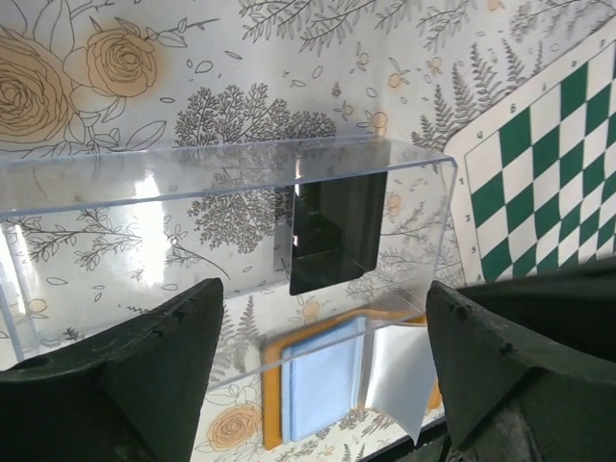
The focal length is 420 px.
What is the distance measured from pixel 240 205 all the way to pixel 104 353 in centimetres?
14.9

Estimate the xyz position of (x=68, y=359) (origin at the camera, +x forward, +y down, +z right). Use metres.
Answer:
(0.077, 0.023, -0.043)

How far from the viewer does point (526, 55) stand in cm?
29.1

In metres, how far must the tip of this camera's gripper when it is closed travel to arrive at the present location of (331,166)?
0.069

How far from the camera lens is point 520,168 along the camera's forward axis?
34.0cm

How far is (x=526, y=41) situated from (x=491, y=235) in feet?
0.510

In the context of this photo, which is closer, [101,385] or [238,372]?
[101,385]

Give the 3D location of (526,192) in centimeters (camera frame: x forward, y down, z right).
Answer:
(35.8, -3.4, 19.4)

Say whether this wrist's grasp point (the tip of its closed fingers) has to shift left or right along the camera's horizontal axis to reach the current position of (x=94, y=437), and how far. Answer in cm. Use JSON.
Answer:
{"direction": "left", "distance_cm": 4.0}

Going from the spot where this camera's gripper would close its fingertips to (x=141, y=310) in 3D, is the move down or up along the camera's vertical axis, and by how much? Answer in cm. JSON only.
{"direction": "down", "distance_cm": 2.1}

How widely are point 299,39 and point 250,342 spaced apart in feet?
0.592

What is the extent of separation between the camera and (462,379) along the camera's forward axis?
0.346ft

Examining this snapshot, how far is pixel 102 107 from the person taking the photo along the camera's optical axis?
175mm

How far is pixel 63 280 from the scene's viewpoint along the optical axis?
0.638ft

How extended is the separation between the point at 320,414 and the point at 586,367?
0.279 metres

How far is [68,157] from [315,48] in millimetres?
125

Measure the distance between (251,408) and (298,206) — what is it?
159 mm

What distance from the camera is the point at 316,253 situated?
24.0cm

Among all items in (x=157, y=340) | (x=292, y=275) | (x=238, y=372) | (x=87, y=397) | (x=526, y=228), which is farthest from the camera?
(x=526, y=228)

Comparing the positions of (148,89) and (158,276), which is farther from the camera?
(158,276)

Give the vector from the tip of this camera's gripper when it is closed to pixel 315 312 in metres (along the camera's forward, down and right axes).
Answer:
(0.137, 0.036, 0.000)

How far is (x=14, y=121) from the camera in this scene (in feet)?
0.535

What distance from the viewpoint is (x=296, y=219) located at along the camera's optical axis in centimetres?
22.3

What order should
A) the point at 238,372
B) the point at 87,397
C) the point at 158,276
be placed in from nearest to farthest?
the point at 87,397 → the point at 158,276 → the point at 238,372

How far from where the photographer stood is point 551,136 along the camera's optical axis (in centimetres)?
34.4

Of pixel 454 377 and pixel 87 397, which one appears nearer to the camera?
pixel 87 397

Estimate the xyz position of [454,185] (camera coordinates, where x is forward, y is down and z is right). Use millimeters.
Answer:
(306, -34, 110)
